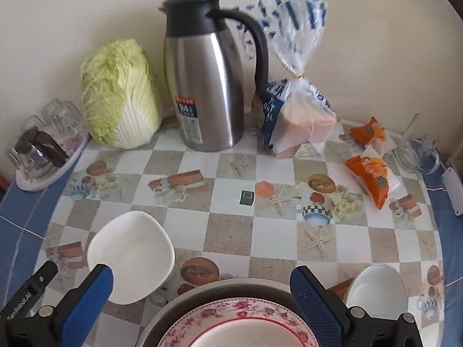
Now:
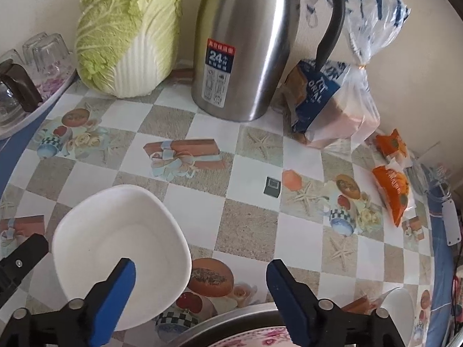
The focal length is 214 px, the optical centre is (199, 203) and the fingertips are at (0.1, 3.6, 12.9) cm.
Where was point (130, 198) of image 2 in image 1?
[136, 220]
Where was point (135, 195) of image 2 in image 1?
[139, 218]
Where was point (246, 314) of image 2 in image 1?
[210, 287]
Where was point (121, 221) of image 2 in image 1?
[133, 238]
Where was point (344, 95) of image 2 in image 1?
[289, 108]
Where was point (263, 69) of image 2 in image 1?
[225, 105]
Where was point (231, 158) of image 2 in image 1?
[212, 182]
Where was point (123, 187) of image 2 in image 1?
[130, 213]
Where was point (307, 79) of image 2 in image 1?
[262, 103]
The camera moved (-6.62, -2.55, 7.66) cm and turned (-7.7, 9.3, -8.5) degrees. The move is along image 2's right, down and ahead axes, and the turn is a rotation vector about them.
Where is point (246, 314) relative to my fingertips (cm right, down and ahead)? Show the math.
Same point in image 1: (210, 287)
Lens distortion: significant, but it mostly cancels in the depth
Without the rotation = (210, 287) rotated by (7.7, -9.3, 8.5) degrees = (165, 254)
Shift in x = 165 - 246 = -81 px
Pixels from centre = 165 - 199 = -34 px
Depth = (focal length · move right - pixels from centre · move ahead) / shift = (214 · (-6.62) - (-34) · 7.66) / (-81) = (-1416.68 - (-260.44)) / (-81) = -1156.24 / (-81) = 14.3 cm
Right of the camera ≈ 3.5 cm
Down from the camera ≈ 8.4 cm
From the fingertips = (right, down, depth) - fingertips = (3.5, 8.4, 14.3) - (0.1, 3.6, 12.9) = (3.4, 4.8, 1.4) cm
Between the fingers? no
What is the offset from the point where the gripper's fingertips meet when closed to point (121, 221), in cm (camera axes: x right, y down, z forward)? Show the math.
Same point in image 1: (133, 238)
Lens distortion: small
Without the rotation = (133, 238) rotated by (7.7, -9.3, 8.5) degrees = (91, 197)
Shift in x = 91 - 121 = -30 px
Pixels from centre = 91 - 199 = -108 px
Depth = (focal length · move right - pixels from centre · move ahead) / shift = (214 · (-6.62) - (-108) · 7.66) / (-30) = (-1416.68 - (-827.28)) / (-30) = -589.4 / (-30) = 19.6 cm
Right of the camera ≈ -7.6 cm
Down from the camera ≈ 1.7 cm
From the fingertips = (right, down, depth) - fingertips = (-7.6, 1.7, 19.6) - (0.1, 3.6, 12.9) = (-7.7, -1.9, 6.7) cm
Between the fingers? no
